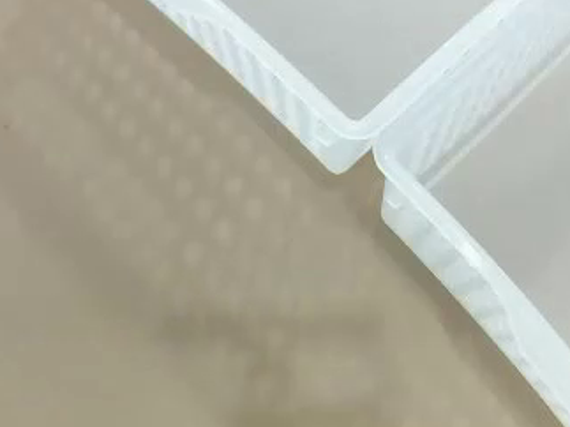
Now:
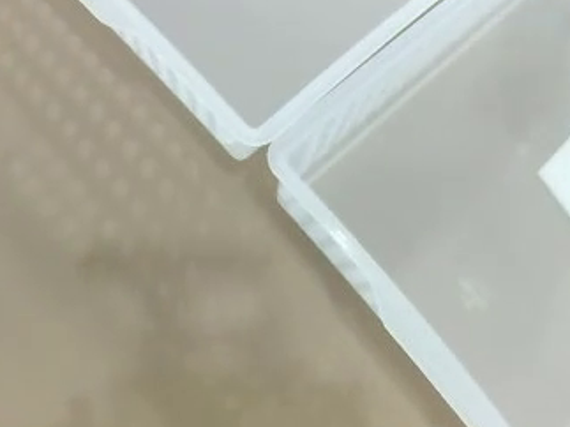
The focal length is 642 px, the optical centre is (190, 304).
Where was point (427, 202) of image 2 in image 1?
[548, 217]
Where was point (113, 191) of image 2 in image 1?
[196, 213]
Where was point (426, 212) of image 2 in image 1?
[546, 229]
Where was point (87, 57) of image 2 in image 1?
[164, 68]
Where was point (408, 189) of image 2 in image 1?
[526, 204]
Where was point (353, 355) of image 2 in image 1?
[472, 395]
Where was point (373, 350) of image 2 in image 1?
[494, 389]
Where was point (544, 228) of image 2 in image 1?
out of view
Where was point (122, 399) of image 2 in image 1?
out of view
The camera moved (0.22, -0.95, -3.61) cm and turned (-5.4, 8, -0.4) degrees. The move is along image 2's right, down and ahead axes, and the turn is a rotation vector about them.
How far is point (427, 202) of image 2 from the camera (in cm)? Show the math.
Match in image 1: (548, 217)
Lens distortion: too large to triangulate
Depth by eye ≈ 28.1 cm
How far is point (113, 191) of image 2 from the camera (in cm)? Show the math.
Match in image 1: (196, 213)
Lens distortion: small
With the camera's turn undone = (196, 213) rotated by (5.4, -8, 0.4) degrees = (106, 149)
Disparity in y = 149 - 191 = -42 px
Pixels from centre = 149 - 304 = -155 px
Depth = (focal length · move down - pixels from centre · move ahead) / disparity = (642 · (-0.95) - (-155) · (-3.61)) / (-42) = (-609.9 - 559.55) / (-42) = -1169.45 / (-42) = 27.8 cm
